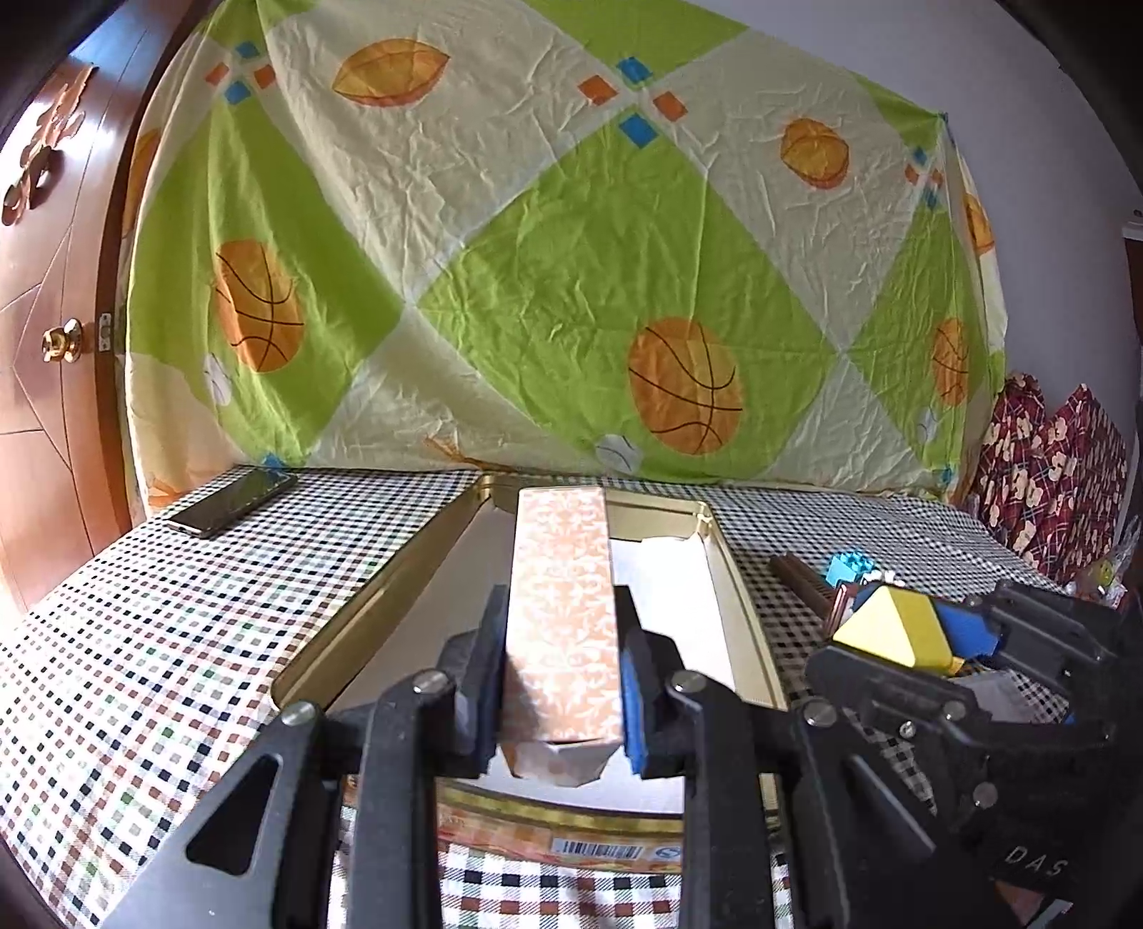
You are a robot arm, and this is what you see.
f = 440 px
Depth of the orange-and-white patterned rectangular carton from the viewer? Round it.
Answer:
10 cm
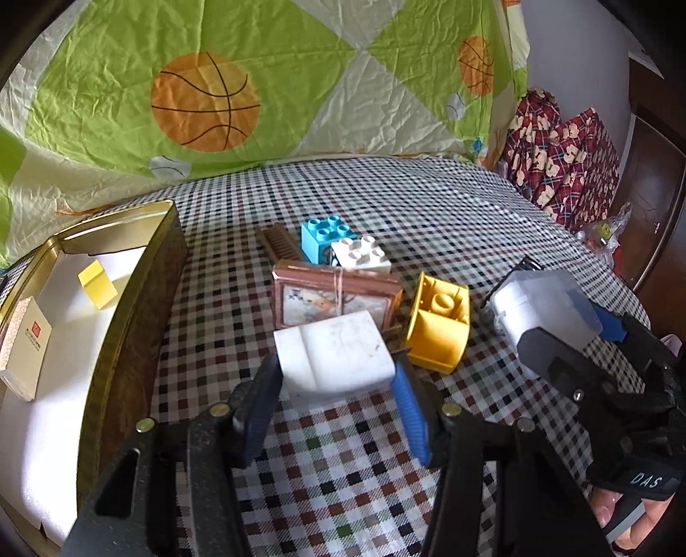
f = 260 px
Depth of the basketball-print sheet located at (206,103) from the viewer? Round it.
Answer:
25 cm
